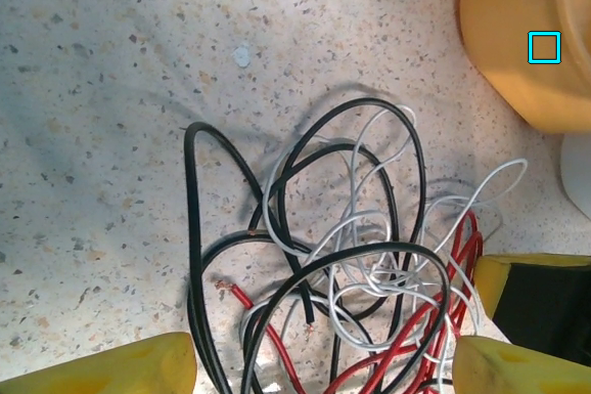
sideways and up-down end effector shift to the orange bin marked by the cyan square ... Right: 11.0cm, then up: 5.6cm.
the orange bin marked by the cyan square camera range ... 19.9cm.
